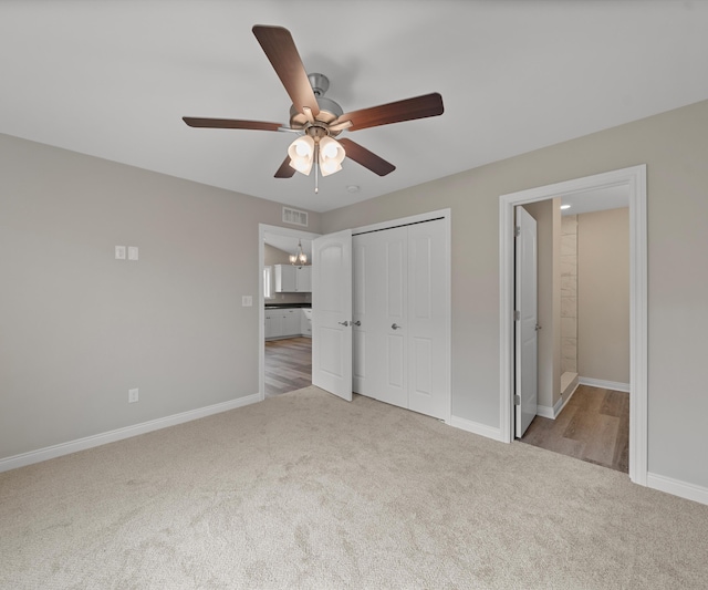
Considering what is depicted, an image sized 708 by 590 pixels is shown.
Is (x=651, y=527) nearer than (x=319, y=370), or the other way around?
(x=651, y=527)

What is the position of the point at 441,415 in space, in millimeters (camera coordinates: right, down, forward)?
(888, 1218, 3150)

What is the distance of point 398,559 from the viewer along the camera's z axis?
1504mm

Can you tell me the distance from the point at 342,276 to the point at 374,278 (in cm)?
39

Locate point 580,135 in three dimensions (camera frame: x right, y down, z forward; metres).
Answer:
(1.68, -1.18, 2.31)

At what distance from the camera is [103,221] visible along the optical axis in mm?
2701

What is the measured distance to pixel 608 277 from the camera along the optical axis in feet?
14.1

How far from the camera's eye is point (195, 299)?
10.7ft

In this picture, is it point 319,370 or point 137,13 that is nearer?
point 137,13

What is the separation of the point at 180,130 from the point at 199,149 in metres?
0.30

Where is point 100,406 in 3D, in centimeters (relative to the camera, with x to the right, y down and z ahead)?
(-219, 96, 269)

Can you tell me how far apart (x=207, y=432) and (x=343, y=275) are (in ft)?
7.08

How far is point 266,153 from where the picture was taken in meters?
2.57

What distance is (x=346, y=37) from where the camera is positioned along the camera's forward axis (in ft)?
4.63

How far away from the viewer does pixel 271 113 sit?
2.00 m

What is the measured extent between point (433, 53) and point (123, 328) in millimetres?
3146

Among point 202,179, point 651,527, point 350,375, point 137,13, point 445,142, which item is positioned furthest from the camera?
point 350,375

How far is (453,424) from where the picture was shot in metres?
3.04

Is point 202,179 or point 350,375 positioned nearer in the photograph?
point 202,179

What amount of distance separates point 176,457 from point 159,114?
250 centimetres

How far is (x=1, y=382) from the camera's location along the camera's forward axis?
2291mm

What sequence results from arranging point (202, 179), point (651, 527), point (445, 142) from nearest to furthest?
1. point (651, 527)
2. point (445, 142)
3. point (202, 179)

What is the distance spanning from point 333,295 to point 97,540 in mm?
2904
